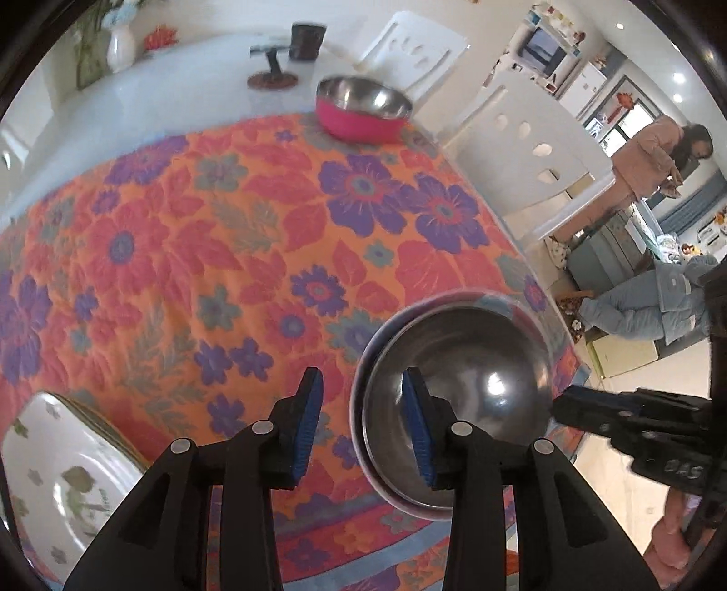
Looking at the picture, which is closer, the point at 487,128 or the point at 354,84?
the point at 354,84

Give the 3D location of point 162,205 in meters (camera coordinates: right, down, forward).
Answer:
(-0.192, -0.095, 0.209)

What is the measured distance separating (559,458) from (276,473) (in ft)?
0.264

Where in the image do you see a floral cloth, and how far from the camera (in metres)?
(226, 254), 0.209 metres

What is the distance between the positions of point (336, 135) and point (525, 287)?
0.287 metres

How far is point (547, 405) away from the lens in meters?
0.134

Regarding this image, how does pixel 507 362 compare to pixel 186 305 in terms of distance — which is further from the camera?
pixel 186 305

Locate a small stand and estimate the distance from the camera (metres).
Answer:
(271, 72), 0.353 metres

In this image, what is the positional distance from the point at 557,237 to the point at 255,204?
2.071 meters

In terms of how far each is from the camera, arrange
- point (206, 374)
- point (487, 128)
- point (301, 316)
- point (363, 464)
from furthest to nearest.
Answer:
1. point (487, 128)
2. point (301, 316)
3. point (206, 374)
4. point (363, 464)

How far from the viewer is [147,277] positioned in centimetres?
18.1

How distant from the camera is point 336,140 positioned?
0.990ft

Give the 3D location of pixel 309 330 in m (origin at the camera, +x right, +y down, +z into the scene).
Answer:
(-0.038, 0.020, 0.205)

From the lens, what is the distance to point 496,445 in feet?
0.232

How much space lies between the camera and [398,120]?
262mm

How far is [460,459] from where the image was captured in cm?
6.8

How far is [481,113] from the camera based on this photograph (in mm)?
514

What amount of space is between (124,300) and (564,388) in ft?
1.461

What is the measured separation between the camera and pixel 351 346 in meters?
0.209
